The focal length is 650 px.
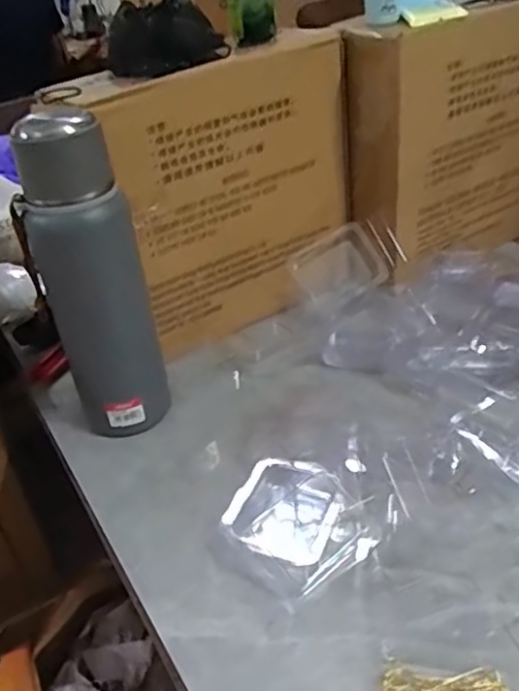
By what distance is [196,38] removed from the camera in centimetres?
62.6

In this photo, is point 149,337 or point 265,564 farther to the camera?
point 149,337

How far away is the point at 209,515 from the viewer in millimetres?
501

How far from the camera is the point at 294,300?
75.1 centimetres

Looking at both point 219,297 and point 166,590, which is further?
point 219,297

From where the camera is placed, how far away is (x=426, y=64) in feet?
2.081

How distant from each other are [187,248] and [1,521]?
1.998ft

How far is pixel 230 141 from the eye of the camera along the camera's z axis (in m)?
0.627

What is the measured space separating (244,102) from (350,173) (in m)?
0.159

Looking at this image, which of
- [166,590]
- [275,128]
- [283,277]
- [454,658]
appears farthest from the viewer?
[283,277]

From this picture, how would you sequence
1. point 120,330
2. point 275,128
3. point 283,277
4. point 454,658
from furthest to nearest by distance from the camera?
point 283,277 > point 275,128 > point 120,330 > point 454,658

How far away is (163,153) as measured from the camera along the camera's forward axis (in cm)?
58.9

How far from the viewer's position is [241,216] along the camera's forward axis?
67.0cm

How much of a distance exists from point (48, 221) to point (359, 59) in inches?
14.26

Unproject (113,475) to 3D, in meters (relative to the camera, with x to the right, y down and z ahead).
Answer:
(-0.127, 0.113, 0.552)

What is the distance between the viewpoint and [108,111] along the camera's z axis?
54.5 centimetres

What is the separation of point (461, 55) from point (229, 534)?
1.679 feet

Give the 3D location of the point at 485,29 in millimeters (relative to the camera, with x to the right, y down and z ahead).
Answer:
(223, -312, 663)

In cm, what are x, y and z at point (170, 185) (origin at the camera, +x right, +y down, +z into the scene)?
(-8.4, -14.9, 60.8)

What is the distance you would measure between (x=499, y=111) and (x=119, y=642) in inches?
29.42

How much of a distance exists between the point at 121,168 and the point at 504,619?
1.509 feet

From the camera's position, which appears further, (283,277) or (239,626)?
(283,277)

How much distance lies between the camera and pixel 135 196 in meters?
0.591
